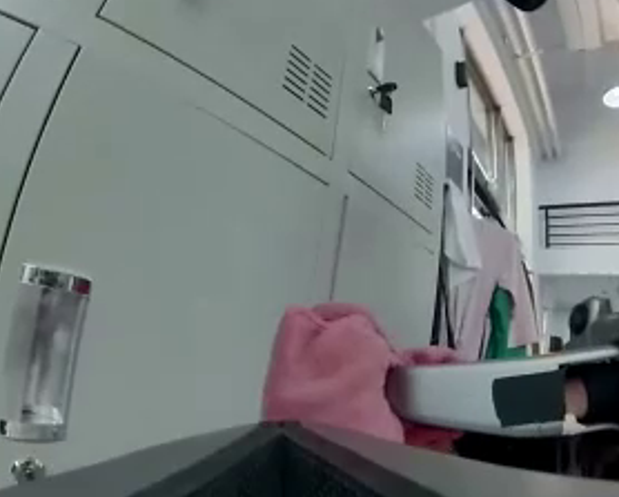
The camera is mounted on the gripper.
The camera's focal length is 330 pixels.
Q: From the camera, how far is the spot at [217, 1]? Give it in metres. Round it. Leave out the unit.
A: 0.26
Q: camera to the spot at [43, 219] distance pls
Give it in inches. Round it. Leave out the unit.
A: 6
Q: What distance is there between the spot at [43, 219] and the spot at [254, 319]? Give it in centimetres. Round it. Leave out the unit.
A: 18
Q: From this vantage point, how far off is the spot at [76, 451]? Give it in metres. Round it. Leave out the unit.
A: 0.17
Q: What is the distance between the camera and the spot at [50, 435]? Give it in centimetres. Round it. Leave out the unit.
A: 15
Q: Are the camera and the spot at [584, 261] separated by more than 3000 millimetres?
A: Yes
